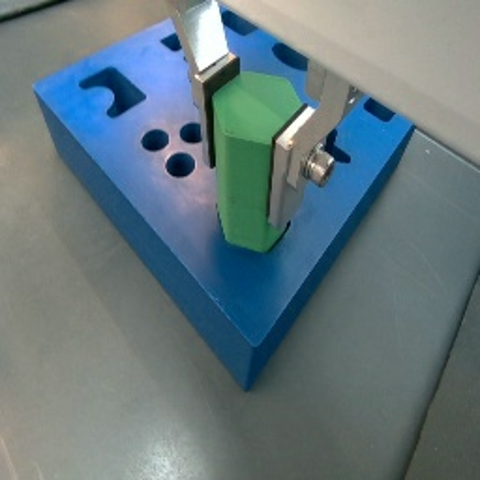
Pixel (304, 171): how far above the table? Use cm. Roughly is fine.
10 cm.
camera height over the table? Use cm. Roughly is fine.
18 cm.
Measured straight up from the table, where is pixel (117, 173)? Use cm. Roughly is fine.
5 cm.
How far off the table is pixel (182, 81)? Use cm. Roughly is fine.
5 cm.
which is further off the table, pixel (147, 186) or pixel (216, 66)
Pixel (216, 66).
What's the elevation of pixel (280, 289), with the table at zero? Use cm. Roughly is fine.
5 cm.
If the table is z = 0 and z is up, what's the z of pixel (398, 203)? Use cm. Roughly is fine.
0 cm.
